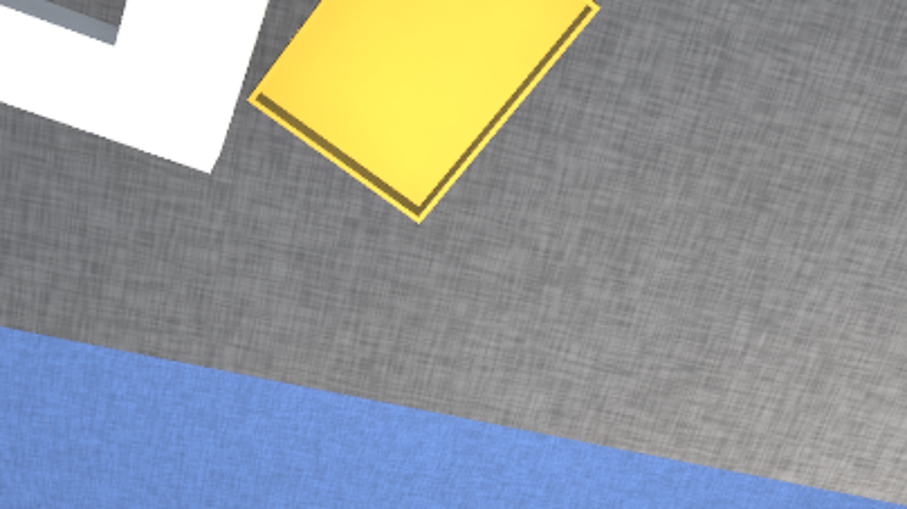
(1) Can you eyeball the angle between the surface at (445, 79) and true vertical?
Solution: around 90°
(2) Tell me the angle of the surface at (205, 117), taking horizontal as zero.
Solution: around 0°
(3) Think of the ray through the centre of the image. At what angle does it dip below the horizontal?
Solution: around 66°
